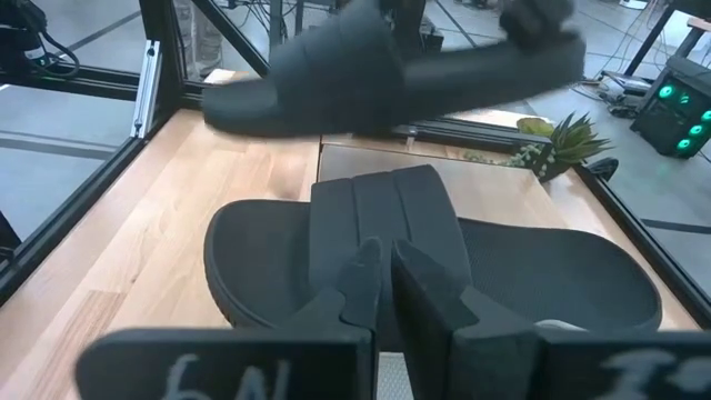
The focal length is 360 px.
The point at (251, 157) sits 54.3 centimetres from the camera.
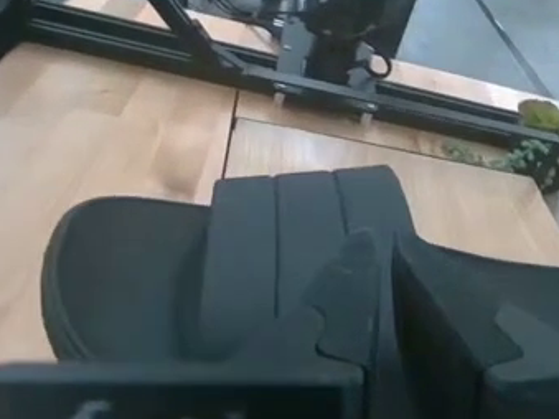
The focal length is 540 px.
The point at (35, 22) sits 62.5 centimetres from the camera.
